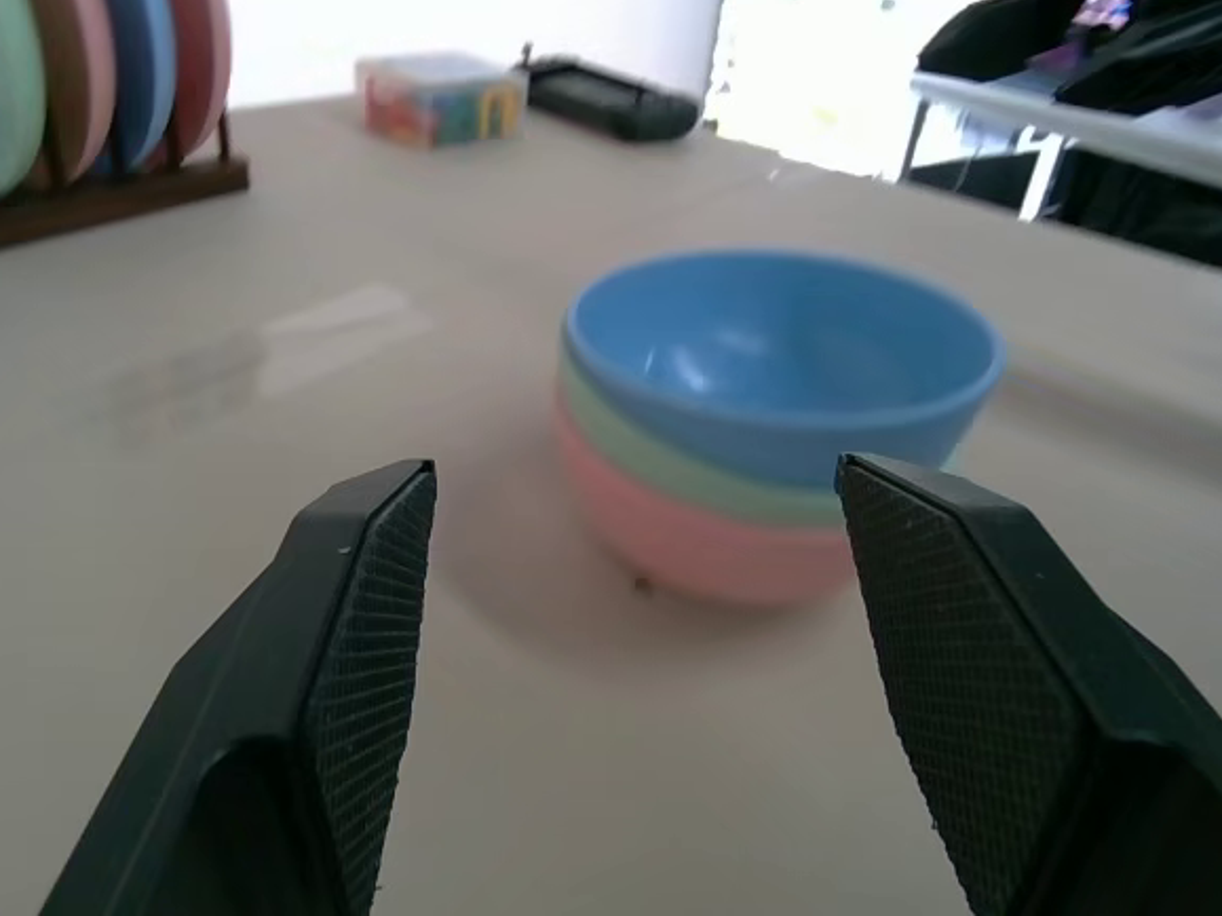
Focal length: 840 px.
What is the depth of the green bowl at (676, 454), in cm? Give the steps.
True span ≈ 8.4 cm
Edge pixels: (559, 392), (813, 527)
Span in the image = √((813 − 559)² + (527 − 392)²) = 288 px
Depth = focal length × true span / span in the image = 840 × 8.4 / 288 = 24.5 cm
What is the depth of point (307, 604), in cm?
6.8
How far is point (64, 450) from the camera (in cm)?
32.4
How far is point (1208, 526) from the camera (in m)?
0.333
